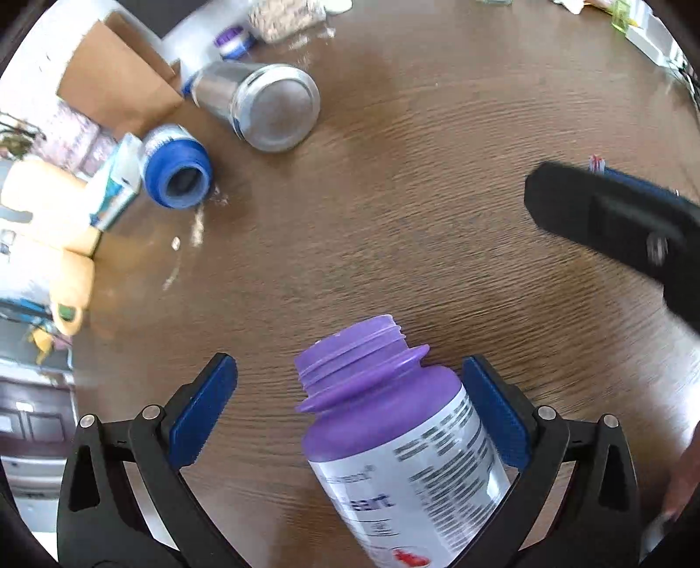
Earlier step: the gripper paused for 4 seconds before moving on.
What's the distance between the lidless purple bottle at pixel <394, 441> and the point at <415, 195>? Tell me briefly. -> Somewhere around 4.3 inches.
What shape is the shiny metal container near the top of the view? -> It is a cylinder with a round end.
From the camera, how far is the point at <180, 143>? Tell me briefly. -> 6.0 inches or so.
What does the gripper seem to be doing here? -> Gripping or releasing a bottle
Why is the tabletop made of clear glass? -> It isn't; it's brown with a wood-grain look
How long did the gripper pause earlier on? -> 4 seconds
